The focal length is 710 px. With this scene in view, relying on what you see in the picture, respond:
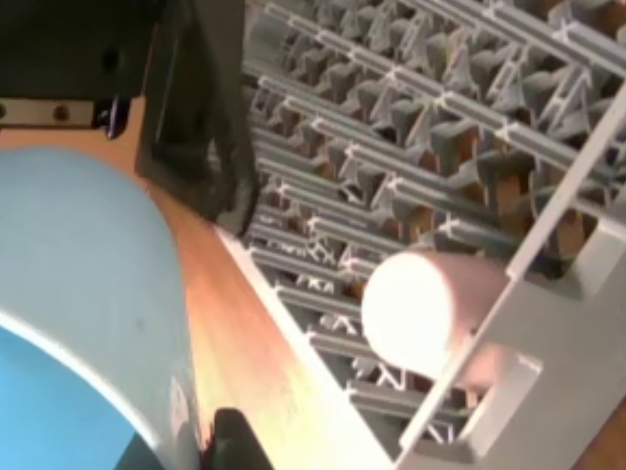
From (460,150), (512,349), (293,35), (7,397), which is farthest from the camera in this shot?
(293,35)

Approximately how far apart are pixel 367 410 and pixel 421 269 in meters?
0.096

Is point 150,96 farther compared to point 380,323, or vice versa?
point 380,323

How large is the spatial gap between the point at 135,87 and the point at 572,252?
225 millimetres

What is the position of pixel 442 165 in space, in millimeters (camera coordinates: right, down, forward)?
(87, -48, 502)

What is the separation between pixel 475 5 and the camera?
0.496 metres

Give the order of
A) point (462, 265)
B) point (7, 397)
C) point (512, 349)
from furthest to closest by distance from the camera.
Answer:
point (462, 265) → point (512, 349) → point (7, 397)

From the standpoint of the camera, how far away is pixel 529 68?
46.0 centimetres

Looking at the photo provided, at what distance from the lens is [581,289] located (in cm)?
33.9

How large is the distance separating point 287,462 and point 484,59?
1.122 ft

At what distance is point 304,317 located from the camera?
0.548 m

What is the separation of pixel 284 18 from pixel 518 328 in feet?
1.134

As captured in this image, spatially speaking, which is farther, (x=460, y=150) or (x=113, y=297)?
(x=460, y=150)

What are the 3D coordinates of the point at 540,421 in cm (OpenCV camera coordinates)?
(10.6, 8.8, 36.4)

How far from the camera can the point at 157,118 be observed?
0.191 meters

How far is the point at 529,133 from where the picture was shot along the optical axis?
0.428 meters

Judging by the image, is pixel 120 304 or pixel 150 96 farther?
pixel 150 96

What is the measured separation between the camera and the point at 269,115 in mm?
715

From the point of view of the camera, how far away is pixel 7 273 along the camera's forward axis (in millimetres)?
71

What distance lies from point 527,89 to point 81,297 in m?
0.417

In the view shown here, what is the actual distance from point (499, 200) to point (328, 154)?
17.8 cm

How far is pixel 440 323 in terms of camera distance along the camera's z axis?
343mm

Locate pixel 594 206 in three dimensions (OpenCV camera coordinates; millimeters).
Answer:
(119, -13, 325)
